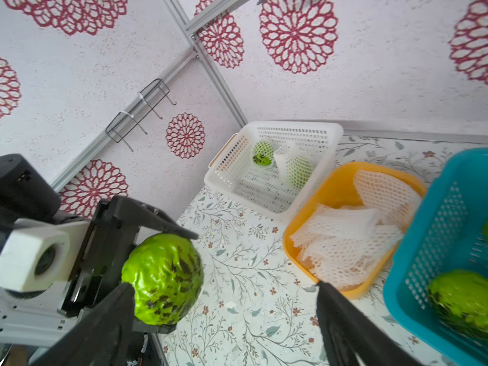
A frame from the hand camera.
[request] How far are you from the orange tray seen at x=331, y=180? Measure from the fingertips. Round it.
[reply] Approximately 0.43 meters.
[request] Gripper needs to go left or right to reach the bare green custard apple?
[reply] Left.
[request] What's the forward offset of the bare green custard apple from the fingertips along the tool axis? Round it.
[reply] Approximately 0.04 meters.
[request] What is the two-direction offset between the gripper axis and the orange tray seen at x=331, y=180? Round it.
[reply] 0.23 meters to the right; 0.12 meters down.
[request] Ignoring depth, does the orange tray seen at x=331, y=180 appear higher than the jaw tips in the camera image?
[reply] Yes.
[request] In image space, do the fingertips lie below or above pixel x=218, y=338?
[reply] Above.
